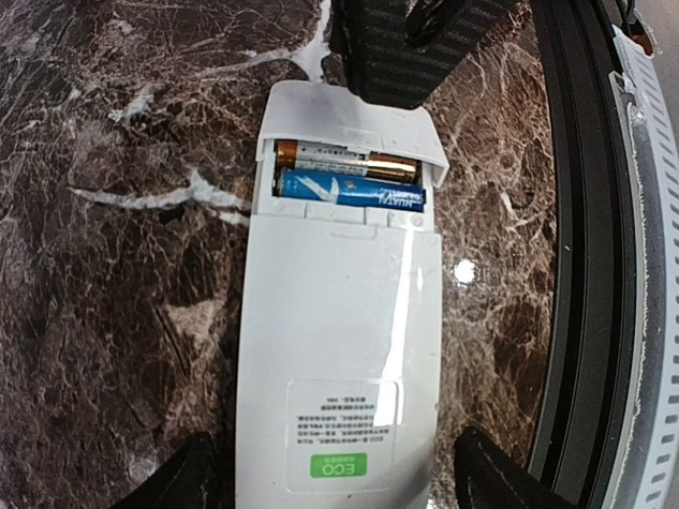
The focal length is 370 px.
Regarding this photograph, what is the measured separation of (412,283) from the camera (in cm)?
9.9

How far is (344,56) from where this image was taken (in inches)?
2.79

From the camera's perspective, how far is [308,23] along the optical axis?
0.430 ft

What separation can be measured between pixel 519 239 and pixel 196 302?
0.115 metres

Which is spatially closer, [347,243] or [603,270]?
[347,243]

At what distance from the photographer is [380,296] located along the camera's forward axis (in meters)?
0.096

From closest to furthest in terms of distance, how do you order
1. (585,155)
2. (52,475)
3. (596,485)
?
(52,475) → (596,485) → (585,155)

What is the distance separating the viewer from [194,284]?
0.104m

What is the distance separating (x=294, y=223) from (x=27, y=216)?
9.6 centimetres

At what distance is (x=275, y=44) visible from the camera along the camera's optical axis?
0.126 meters

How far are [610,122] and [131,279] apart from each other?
23.6 centimetres

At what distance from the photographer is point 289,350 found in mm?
89

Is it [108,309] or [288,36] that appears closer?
[108,309]

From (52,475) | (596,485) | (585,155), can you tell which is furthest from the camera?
(585,155)

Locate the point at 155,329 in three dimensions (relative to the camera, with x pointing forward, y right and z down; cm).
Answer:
(9.8, -5.5, 2.2)

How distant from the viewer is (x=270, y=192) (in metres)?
0.099

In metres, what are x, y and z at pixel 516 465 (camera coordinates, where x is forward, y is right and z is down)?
(0.068, 0.041, 0.048)

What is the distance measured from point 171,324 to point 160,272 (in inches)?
0.63

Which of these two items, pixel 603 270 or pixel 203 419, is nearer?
pixel 203 419

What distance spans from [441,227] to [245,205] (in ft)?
0.215

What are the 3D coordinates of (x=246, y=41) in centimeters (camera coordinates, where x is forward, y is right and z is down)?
(12.4, -3.6, -8.3)

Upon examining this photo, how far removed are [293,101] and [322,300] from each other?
0.199 ft

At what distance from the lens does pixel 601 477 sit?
11.5 centimetres
